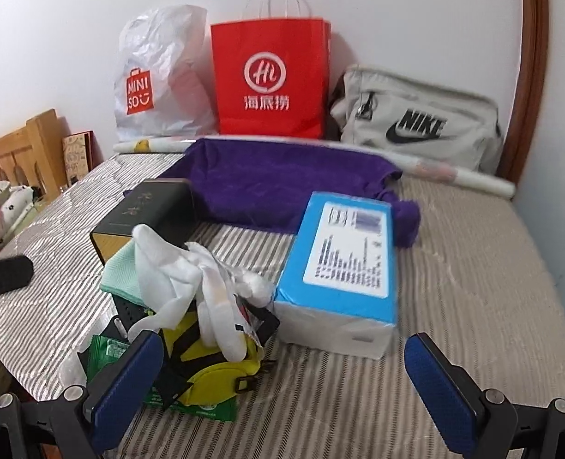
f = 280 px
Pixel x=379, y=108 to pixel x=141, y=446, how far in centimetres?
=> roughly 59.6 cm
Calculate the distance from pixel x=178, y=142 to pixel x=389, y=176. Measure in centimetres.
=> Just about 42.3 cm.
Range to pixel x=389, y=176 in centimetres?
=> Estimated at 44.2 cm.
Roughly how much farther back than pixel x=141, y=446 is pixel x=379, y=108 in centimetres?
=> Estimated 34.0 cm.
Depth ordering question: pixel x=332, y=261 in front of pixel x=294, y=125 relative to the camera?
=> Yes.
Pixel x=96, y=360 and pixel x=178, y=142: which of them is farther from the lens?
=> The more distant is pixel x=178, y=142.
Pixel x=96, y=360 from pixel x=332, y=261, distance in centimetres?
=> Around 21.2 cm, point to point.
